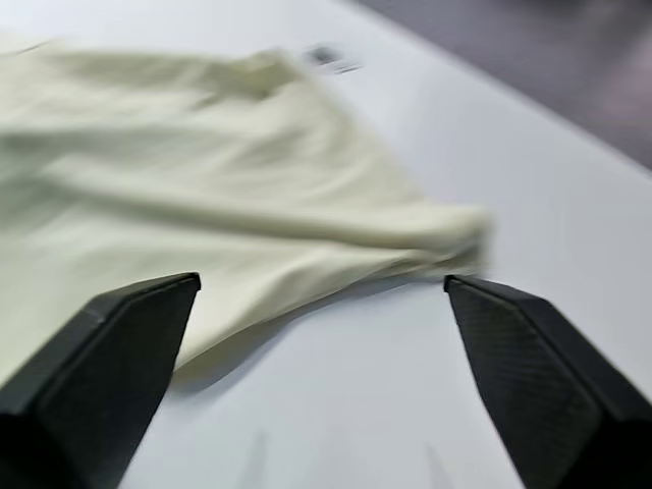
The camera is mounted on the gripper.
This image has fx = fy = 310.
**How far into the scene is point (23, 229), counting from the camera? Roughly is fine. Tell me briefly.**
7 inches.

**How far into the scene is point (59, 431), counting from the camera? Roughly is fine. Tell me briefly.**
2 inches.

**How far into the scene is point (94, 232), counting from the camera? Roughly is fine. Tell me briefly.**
7 inches.

